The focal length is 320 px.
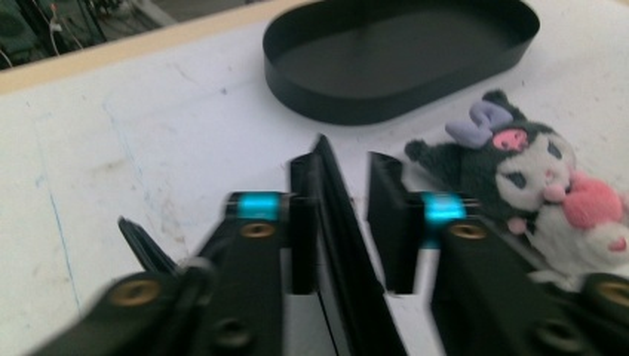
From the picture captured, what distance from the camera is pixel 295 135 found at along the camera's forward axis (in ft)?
0.85

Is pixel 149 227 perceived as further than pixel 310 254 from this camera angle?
Yes

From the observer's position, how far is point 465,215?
83mm

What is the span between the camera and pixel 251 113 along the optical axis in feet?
0.90

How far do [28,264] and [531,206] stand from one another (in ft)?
0.97

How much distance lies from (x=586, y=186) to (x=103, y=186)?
11.89 inches

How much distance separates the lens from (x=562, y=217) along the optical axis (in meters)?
0.17

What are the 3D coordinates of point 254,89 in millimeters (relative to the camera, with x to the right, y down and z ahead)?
(-55, -80, 292)

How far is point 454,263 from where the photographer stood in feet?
0.22

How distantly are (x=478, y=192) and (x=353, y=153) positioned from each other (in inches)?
3.62

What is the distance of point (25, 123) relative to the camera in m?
0.26

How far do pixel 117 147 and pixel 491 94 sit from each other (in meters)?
0.29

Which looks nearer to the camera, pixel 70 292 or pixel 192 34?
pixel 70 292

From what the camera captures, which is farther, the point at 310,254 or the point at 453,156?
the point at 453,156

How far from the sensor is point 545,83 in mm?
313

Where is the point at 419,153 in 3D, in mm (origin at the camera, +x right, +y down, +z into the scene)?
(74, -17, 228)

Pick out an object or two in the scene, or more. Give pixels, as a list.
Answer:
- black card (341, 245)

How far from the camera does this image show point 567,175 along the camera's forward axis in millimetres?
184
